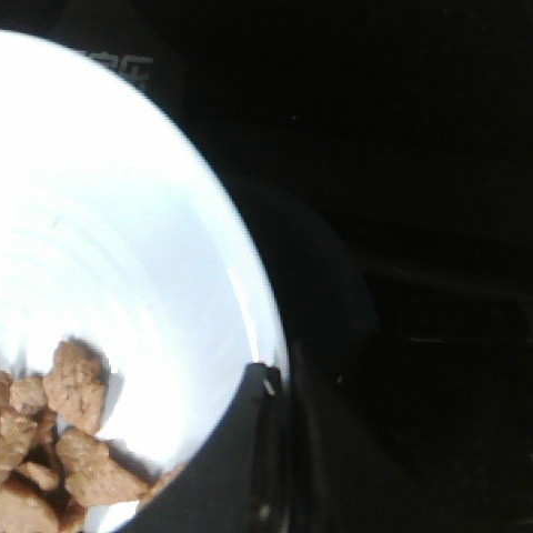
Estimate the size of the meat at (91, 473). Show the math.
Actual size ≈ 2.2 cm
Edge pixels: (58, 442), (120, 501)
Size in pixels = √((120 − 58)² + (501 − 442)²) = 86 px
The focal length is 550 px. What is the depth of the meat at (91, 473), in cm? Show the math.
Distance from the camera = focal length × actual size ÷ size in pixels = 550 × 2.2 ÷ 86 = 14.1 cm
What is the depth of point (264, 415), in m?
0.09
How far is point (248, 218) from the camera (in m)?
0.18
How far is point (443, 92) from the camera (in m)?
0.17
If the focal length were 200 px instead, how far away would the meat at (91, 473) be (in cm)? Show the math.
Distance from the camera = focal length × actual size ÷ size in pixels = 200 × 2.2 ÷ 86 = 5.1 cm
